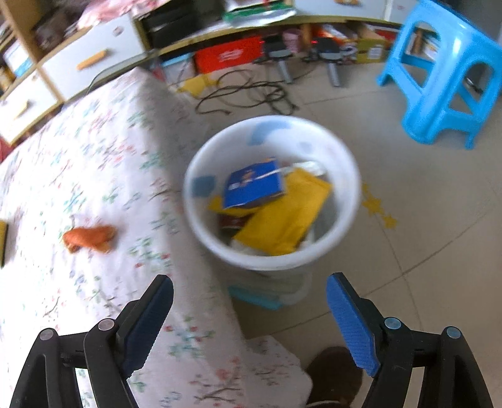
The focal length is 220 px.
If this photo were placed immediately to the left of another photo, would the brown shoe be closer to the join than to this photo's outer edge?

yes

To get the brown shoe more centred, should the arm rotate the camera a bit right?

yes

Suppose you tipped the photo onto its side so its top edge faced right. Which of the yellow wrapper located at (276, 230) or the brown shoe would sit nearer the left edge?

the brown shoe

